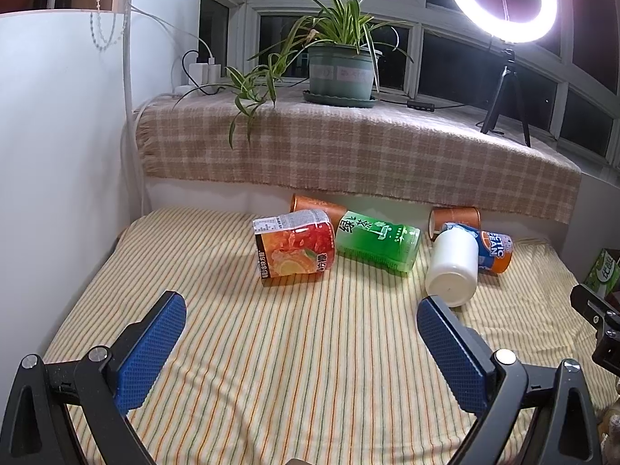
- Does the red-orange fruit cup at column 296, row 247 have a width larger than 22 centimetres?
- No
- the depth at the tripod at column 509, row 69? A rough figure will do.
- About 39 centimetres
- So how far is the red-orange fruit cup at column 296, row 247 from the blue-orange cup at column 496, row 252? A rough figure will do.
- About 32 centimetres
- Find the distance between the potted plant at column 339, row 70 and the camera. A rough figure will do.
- About 46 centimetres
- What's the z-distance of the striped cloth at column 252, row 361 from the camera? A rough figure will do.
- About 26 centimetres
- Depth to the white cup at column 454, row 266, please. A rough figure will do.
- About 30 centimetres
